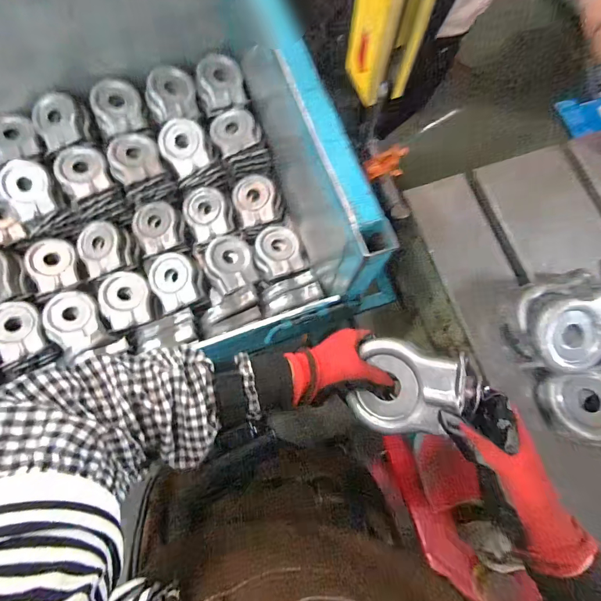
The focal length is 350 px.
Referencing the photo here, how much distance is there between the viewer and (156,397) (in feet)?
0.94

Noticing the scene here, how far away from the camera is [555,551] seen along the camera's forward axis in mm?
262

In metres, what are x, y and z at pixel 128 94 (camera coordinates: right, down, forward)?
(-0.366, -0.438, 0.736)

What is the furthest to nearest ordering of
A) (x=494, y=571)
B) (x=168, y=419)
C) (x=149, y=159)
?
(x=149, y=159) → (x=494, y=571) → (x=168, y=419)

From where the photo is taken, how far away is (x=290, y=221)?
2.738 feet

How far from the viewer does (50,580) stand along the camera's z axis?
0.526 feet

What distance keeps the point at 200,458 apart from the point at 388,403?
193 mm

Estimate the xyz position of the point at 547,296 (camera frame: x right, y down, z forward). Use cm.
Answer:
(33.6, -0.5, 47.1)

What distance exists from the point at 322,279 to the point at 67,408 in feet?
1.65

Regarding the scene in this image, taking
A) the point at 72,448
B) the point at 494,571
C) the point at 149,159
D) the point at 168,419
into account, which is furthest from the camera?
the point at 149,159

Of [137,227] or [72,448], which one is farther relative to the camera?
[137,227]

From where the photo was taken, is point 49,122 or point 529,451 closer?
point 529,451

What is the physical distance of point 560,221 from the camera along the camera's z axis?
53.9 cm

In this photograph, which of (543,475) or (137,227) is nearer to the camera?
(543,475)

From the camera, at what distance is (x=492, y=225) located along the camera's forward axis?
566 mm

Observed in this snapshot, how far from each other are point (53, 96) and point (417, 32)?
2.425 feet

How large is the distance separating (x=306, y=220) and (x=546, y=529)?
0.66 meters

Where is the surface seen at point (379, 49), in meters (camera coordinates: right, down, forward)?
(0.086, -0.270, 0.373)

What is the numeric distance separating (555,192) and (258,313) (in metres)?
0.55

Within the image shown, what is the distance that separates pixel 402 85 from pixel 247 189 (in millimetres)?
436

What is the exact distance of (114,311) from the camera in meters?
0.70

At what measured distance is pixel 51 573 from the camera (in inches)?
6.41

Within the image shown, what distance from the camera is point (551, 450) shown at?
0.48 m
